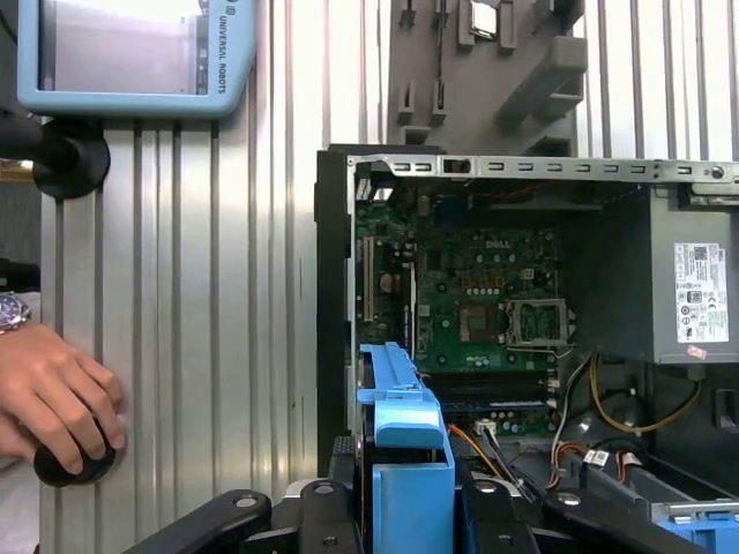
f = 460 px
Q: So which is further, pixel (404, 42) or the black knob at pixel (51, 466)?
Options: the black knob at pixel (51, 466) | pixel (404, 42)
A: pixel (404, 42)
Q: What's the depth of the teach pendant at pixel (128, 59) in this frame?
Options: 17.9 inches | 60.4 inches | 9.7 inches | 32.9 inches
A: 17.9 inches
Q: which is deeper pixel (367, 427) or pixel (530, 472)
Options: pixel (367, 427) | pixel (530, 472)
A: pixel (530, 472)
Q: At what distance from the camera does pixel (276, 394) appear?
Options: 83.1 inches | 39.9 inches | 19.1 inches | 173.3 inches
A: 19.1 inches
Q: I'd like the distance from the camera to pixel (298, 141).
Options: 19.5 inches | 27.5 inches
A: 19.5 inches
Q: What's the z-distance of pixel (487, 421) from the camera?
Options: 18.1 inches | 32.0 inches | 5.8 inches | 10.2 inches
A: 18.1 inches
Q: How far away does pixel (189, 232) sit from the point where this was shot?
Options: 32.1 inches | 6.7 inches | 19.1 inches | 11.3 inches
A: 19.1 inches
